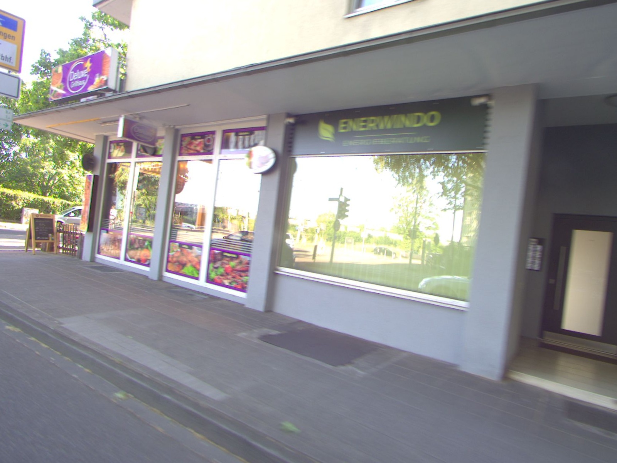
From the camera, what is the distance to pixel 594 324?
19.3 feet

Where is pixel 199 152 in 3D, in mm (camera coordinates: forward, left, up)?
(7594, 2157, 1500)

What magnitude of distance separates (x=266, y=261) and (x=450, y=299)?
9.45ft

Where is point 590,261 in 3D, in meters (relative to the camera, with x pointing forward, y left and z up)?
(5.98, -4.51, -0.46)

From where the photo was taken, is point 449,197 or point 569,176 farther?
point 569,176

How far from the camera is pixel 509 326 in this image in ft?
13.5

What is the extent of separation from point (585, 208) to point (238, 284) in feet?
19.1

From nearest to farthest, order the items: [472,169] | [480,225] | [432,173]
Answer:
[480,225]
[472,169]
[432,173]

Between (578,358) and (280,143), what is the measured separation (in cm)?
564

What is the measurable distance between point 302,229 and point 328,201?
724 mm

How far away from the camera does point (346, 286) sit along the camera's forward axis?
5428 mm

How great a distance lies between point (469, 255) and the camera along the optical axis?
510 centimetres

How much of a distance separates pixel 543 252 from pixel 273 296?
14.8 ft

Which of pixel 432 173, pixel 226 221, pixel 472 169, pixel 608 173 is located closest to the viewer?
pixel 472 169

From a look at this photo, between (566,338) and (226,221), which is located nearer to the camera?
(566,338)

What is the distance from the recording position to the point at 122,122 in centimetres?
729

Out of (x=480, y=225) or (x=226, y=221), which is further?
(x=226, y=221)

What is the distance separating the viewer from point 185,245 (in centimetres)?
773

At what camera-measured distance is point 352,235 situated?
620cm

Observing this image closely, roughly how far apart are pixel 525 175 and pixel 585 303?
10.6ft

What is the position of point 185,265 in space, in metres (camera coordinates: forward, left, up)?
(7.66, 2.46, -0.66)

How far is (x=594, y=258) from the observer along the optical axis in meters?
5.96

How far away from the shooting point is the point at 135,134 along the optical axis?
749 cm
